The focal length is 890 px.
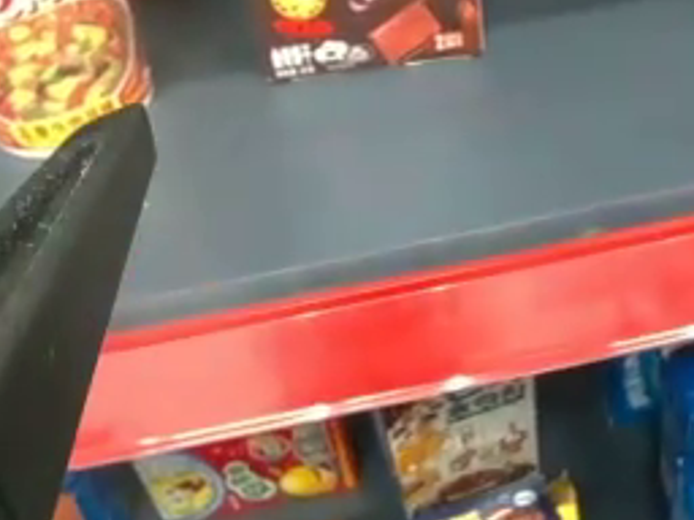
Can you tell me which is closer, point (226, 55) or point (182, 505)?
point (226, 55)

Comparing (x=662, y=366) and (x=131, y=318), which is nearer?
(x=131, y=318)

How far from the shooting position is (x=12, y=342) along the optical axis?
3.39 inches

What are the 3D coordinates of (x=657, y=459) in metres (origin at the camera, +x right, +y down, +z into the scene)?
(0.223, 0.144, 0.642)

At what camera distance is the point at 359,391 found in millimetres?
286

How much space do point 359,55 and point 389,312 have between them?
0.395 feet

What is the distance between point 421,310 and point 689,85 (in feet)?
0.450

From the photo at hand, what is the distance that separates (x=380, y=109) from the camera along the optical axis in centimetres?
33.5

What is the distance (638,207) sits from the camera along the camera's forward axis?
280 mm

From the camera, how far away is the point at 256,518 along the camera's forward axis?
65.3 cm

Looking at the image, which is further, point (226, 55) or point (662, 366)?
point (662, 366)

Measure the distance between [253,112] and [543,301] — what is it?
136 millimetres

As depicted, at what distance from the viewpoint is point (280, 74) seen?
0.355 m

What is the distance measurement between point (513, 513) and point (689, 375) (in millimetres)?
166

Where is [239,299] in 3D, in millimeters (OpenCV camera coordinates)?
(-33, 12, 282)

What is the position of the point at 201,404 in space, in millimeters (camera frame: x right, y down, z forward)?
(-45, 44, 285)

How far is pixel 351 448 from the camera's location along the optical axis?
0.659 m

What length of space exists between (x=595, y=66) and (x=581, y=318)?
0.109m

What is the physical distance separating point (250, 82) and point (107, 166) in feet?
0.849

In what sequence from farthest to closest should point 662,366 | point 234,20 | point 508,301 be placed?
point 662,366 → point 234,20 → point 508,301

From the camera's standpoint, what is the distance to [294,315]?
10.93 inches

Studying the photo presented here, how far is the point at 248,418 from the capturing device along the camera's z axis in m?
0.287

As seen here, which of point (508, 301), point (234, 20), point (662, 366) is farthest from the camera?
point (662, 366)
